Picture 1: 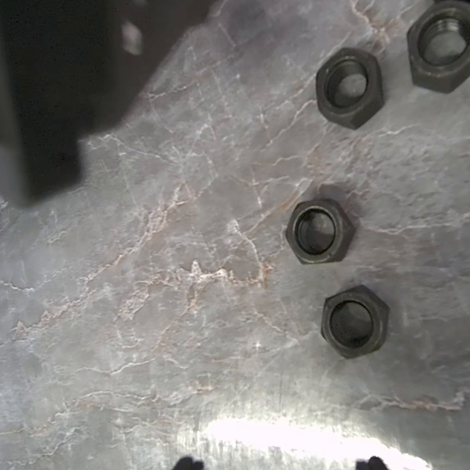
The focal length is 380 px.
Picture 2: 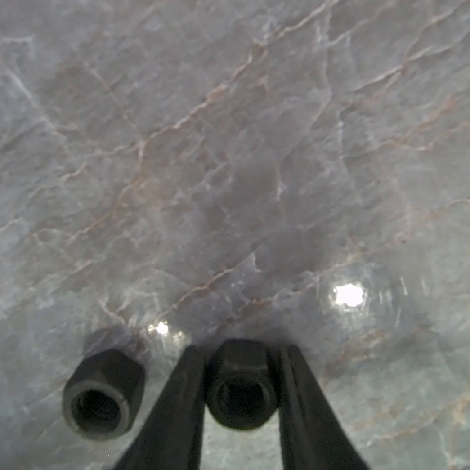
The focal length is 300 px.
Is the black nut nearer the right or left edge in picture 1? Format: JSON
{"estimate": "right"}
